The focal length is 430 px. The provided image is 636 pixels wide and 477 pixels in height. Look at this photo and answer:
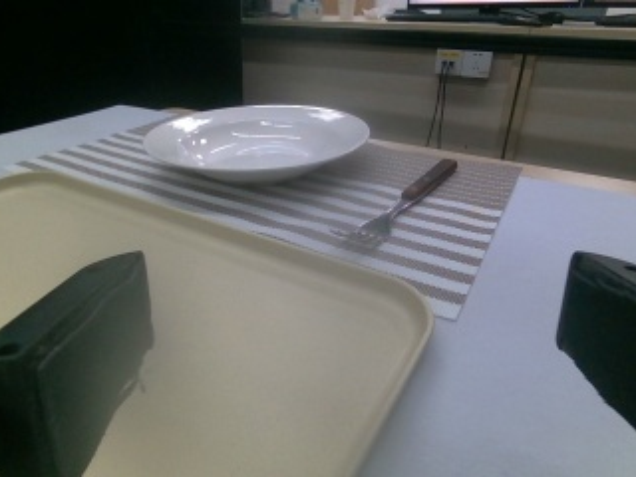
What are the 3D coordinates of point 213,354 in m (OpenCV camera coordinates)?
(-0.049, 0.054, 0.200)

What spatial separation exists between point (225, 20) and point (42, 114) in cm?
64.7

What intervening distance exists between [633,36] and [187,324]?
1454 mm

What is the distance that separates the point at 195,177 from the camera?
0.397 m

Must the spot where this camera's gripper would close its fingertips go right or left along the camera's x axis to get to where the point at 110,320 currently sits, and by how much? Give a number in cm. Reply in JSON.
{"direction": "left", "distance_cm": 4.3}

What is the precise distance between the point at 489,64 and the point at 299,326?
1.393m

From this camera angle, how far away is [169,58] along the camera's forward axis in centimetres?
109.5

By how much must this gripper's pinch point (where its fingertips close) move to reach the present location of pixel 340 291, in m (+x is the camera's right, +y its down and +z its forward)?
(0.005, 0.023, 0.129)

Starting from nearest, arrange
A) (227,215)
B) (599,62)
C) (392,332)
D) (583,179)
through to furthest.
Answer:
(392,332) < (227,215) < (583,179) < (599,62)

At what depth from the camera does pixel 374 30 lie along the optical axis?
4.742 ft

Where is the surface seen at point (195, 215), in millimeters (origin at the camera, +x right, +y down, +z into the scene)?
(-86, -16, 304)

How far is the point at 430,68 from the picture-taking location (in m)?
1.423

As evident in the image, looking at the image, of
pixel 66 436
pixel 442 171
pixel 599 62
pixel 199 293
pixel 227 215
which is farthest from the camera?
pixel 599 62

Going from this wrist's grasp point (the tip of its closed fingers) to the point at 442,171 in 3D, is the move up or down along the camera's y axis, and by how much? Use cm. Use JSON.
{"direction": "up", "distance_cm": 6.6}

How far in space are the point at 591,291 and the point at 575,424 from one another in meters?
0.120

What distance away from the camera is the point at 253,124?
0.484 metres

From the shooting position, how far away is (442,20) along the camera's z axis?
1.378 m

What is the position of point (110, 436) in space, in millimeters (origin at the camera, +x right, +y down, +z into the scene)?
(-79, 75, 163)

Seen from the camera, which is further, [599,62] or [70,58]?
[599,62]

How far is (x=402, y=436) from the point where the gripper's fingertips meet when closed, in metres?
0.091

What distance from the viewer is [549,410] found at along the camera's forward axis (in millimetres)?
175

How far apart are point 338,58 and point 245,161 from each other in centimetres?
125.1

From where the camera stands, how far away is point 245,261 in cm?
26.9

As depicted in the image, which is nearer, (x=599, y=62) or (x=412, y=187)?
(x=412, y=187)

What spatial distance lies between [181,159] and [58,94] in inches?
25.77

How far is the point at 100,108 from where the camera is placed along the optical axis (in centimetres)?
94.2

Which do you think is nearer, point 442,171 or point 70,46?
point 442,171
